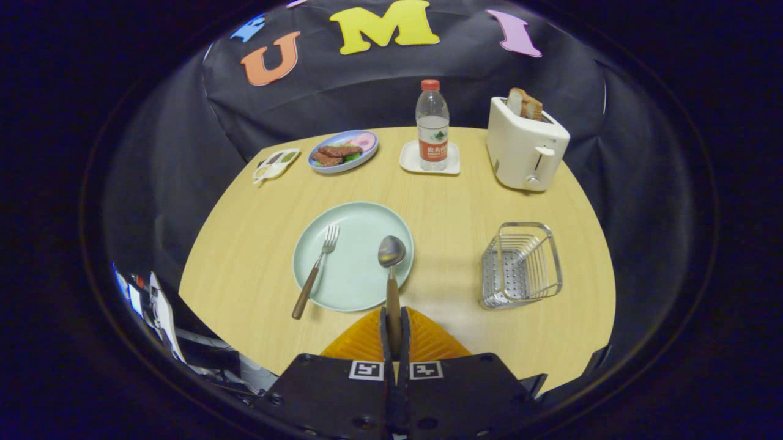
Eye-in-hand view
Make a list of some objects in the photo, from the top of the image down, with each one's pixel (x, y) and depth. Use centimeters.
- bread slice: [521, 104], 25.0 cm
- plastic water bottle: [432, 111], 28.2 cm
- white toaster: [524, 153], 27.0 cm
- white square tray: [410, 159], 45.4 cm
- fork with brown handle: [332, 232], 34.7 cm
- metal wire basket: [520, 264], 26.1 cm
- light green plate: [351, 277], 29.3 cm

